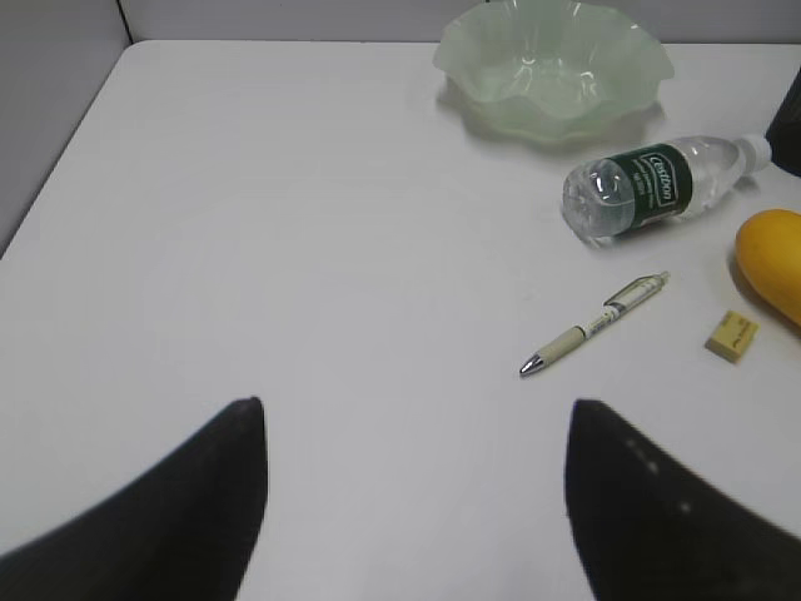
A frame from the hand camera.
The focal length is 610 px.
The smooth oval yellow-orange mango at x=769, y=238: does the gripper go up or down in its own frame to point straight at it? down
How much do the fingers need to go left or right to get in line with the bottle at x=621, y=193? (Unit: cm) right by 15.7
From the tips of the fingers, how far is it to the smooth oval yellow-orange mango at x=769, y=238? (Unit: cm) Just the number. 40.3
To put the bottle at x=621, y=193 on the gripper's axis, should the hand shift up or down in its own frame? down
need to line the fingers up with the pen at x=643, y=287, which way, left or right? right
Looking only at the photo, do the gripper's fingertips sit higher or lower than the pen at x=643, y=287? lower
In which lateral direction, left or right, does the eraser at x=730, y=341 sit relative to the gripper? right
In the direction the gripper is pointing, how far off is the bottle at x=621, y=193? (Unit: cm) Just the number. 34.5
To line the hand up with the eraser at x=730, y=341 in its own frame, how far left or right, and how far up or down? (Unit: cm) right by 21.4 / down by 11.4
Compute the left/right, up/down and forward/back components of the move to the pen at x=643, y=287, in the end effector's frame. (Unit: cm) right by 17.1 / down by 9.4 / forward by 31.3
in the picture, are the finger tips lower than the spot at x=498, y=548 no
